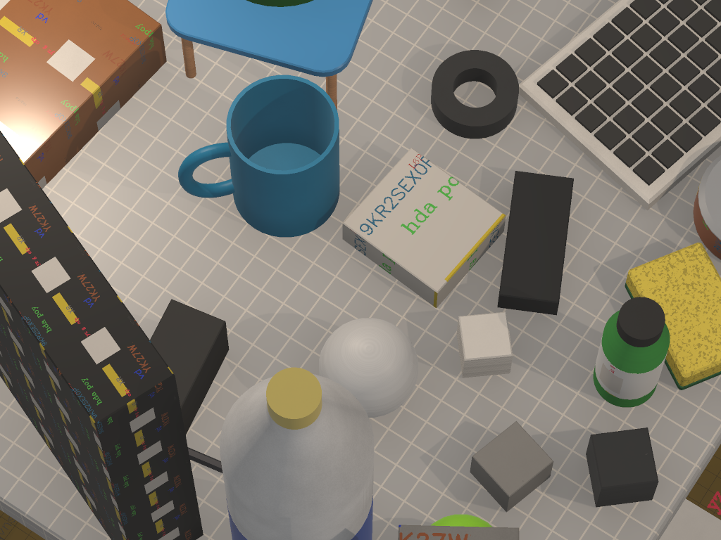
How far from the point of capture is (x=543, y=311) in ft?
5.38

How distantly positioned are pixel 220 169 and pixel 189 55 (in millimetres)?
84

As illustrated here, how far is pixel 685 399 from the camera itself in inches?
63.67

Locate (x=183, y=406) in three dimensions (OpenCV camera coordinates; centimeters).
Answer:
(-11.6, 8.9, 156.3)

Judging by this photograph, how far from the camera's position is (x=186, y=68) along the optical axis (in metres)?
1.71

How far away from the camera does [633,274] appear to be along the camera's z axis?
5.340ft

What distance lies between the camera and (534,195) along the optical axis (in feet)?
5.44

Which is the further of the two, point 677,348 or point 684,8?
point 684,8

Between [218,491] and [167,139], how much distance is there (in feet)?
0.88

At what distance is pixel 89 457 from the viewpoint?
1.42 metres

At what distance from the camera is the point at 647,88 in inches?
66.99

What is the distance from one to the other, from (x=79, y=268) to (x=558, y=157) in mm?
466

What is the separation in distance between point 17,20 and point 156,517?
397 mm

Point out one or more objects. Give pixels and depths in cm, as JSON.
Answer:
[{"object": "mug", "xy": [277, 140], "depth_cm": 168.9}]

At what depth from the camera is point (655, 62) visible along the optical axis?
5.611ft

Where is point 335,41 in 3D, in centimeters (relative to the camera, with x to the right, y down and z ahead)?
(-1.7, -15.7, 163.4)
